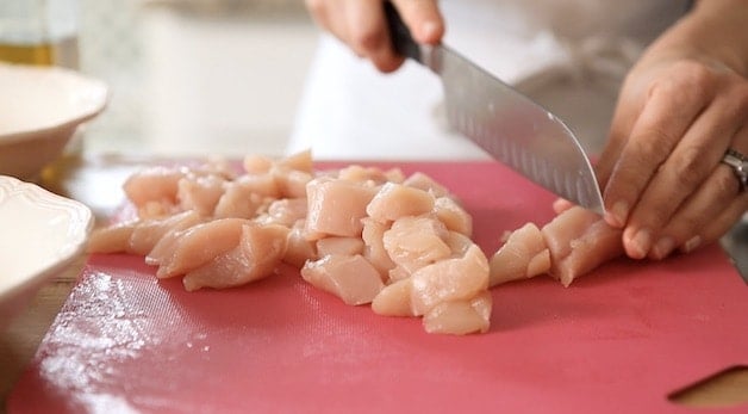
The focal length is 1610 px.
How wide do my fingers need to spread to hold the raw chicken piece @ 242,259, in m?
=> Roughly 0.036 m
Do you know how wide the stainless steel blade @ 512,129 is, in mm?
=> Roughly 46 mm
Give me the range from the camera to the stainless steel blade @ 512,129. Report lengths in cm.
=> Roughly 111.7 cm
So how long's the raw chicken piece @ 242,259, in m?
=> Roughly 0.073 m
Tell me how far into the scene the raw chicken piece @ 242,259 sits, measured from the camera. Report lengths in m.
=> Roughly 1.020 m
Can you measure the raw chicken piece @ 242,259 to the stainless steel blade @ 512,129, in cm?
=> Roughly 22.2 cm
